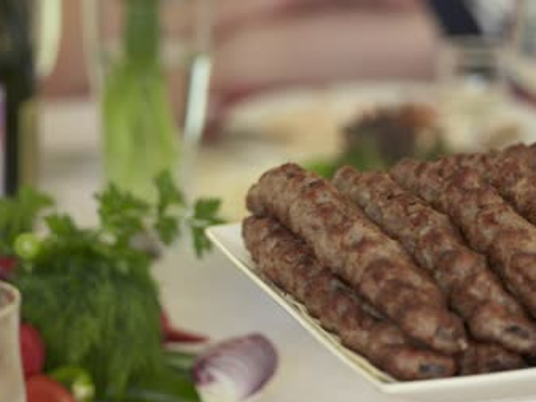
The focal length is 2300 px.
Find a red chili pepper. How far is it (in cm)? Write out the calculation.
Location: (178, 332)
Edge pixels: (161, 324), (205, 340)
Size in the image = √((205 - 161)² + (340 - 324)²) = 47 px
True size ≈ 3.8 cm
Distance from the camera = focal length × true size / size in the image = 2300 × 3.8 / 47 = 186.0 cm
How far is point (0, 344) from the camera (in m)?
1.498
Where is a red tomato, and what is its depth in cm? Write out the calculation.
Location: (32, 350)
Edge pixels: (29, 324), (34, 374)
Size in the image = √((34 - 29)² + (374 - 324)²) = 50 px
True size ≈ 3.6 cm
Distance from the camera = focal length × true size / size in the image = 2300 × 3.6 / 50 = 165.6 cm
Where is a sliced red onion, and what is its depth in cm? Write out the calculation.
Location: (234, 371)
Edge pixels: (199, 393), (272, 345)
Size in the image = √((272 - 199)² + (393 - 345)²) = 87 px
True size ≈ 6.5 cm
Distance from the camera = focal length × true size / size in the image = 2300 × 6.5 / 87 = 171.8 cm
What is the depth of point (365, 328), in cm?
138.7
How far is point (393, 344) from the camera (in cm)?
136.9
